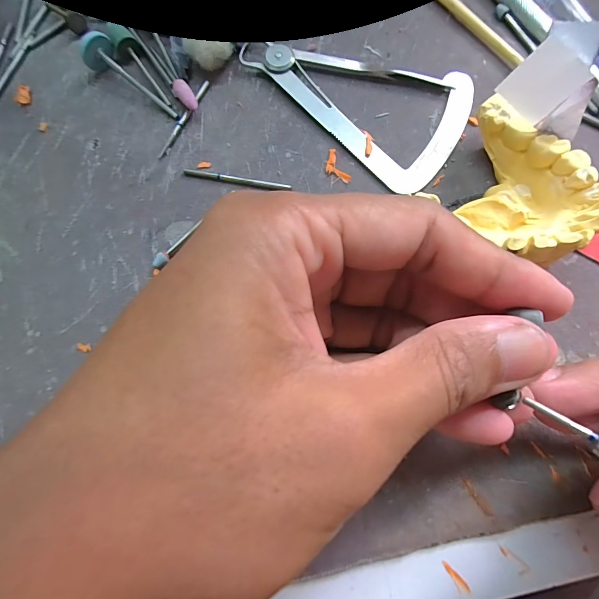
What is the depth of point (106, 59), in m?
0.137
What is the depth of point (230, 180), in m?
0.137
